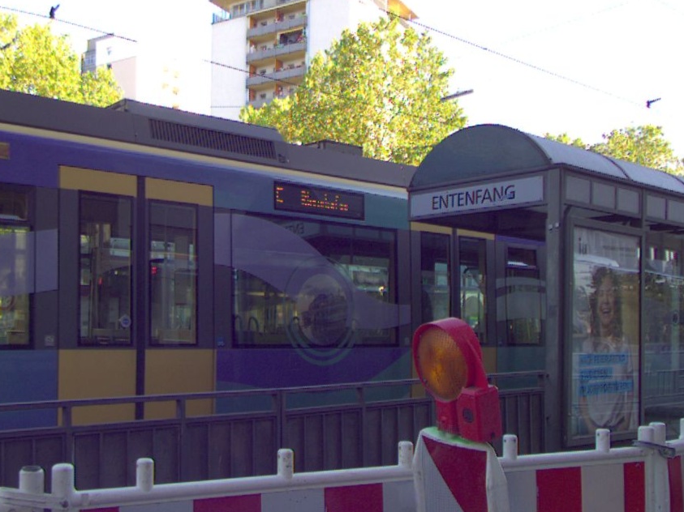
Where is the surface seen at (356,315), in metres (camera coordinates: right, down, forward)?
(0.14, 0.61, 8.55)

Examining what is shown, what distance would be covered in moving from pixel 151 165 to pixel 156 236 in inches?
34.6

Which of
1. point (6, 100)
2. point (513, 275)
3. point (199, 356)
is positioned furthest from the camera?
point (513, 275)

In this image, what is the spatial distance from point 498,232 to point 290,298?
3.48 meters

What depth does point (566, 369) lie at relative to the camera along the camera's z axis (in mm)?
7129

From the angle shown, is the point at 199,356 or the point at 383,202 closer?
the point at 199,356

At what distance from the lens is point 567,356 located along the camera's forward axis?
23.4ft

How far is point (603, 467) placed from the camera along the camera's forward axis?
7.38 m

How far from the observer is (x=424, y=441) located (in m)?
5.83

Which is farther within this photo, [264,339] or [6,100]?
[264,339]

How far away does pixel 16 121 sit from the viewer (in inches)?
242

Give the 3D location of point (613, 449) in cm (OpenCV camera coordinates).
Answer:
(243, 171, 765)

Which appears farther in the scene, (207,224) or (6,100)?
(207,224)

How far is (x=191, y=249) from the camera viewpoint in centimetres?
716

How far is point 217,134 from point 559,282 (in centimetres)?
338

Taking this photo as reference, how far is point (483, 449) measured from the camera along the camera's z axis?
6317 millimetres

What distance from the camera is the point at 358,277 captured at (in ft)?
28.1

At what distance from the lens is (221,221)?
24.3 ft

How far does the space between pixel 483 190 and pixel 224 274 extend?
244cm

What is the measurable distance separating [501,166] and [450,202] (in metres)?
0.58

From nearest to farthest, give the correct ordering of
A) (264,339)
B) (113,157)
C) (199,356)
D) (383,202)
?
(113,157)
(199,356)
(264,339)
(383,202)

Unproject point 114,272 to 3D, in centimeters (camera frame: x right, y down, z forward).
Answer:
(-193, 13, 660)

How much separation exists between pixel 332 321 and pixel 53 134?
11.1ft
